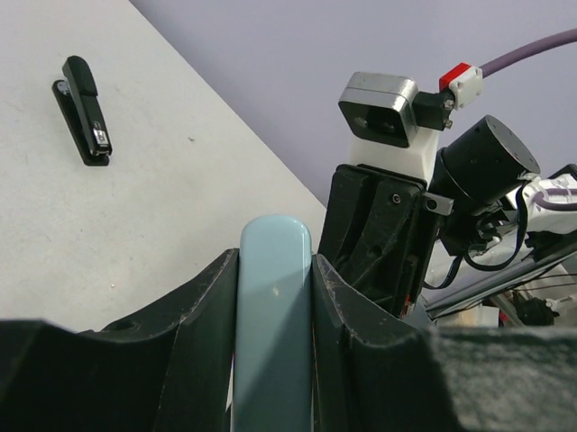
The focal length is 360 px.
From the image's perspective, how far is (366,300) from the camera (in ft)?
0.307

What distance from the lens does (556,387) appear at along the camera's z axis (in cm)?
3.0

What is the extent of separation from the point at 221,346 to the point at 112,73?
626 millimetres

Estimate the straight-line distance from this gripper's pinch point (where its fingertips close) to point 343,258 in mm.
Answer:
87

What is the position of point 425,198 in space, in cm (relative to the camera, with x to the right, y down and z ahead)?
(8.4, -1.3, 21.6)

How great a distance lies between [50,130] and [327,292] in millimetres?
501

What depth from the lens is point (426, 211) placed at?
222 mm

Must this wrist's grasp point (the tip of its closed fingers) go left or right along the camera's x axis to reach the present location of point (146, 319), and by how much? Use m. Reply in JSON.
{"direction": "left", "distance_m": 0.026}

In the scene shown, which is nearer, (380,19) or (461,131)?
(380,19)

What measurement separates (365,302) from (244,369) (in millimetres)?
53

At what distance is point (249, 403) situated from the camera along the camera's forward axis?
11.5 cm

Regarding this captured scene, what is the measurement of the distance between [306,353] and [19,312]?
336 mm

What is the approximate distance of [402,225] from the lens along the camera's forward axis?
207mm

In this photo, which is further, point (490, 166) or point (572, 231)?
point (572, 231)

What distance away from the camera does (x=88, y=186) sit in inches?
17.70

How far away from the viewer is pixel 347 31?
0.668 metres

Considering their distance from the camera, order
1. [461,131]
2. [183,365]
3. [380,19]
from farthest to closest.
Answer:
1. [461,131]
2. [380,19]
3. [183,365]

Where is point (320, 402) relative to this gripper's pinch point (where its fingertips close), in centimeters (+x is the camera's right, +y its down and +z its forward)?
(1.5, 3.7, -4.5)

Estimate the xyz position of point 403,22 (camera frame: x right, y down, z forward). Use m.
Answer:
(0.210, -0.356, 0.631)

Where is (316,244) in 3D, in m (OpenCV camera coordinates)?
(0.060, 0.048, 0.701)

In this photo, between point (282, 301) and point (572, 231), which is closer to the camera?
point (282, 301)

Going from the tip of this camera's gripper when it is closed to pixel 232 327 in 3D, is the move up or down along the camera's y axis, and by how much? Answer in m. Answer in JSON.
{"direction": "down", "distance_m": 0.022}

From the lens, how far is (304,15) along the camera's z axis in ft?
2.234

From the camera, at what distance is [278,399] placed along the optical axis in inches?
4.52

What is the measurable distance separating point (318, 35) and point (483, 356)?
0.757 metres

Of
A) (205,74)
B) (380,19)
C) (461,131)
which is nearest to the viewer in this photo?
(380,19)

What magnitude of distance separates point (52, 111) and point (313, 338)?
1.701 ft
